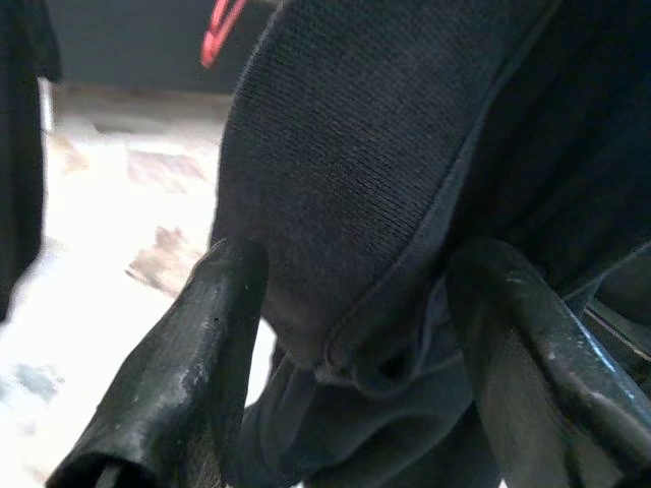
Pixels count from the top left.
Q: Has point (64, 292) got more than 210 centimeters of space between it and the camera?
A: No
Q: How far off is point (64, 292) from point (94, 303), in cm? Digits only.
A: 6.7
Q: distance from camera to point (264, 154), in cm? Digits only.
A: 8.9
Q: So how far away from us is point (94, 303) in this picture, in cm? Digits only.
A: 85.7
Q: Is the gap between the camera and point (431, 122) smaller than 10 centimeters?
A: Yes
